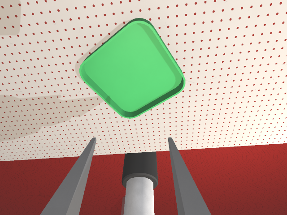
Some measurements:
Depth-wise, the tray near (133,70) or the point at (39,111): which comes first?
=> the tray near (133,70)
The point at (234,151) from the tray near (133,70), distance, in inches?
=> about 53.6 inches
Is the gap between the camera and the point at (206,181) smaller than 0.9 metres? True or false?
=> false
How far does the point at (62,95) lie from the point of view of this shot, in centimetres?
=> about 27.6 centimetres
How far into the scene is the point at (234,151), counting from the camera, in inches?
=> about 51.8 inches
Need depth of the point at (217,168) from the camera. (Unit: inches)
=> about 57.4 inches
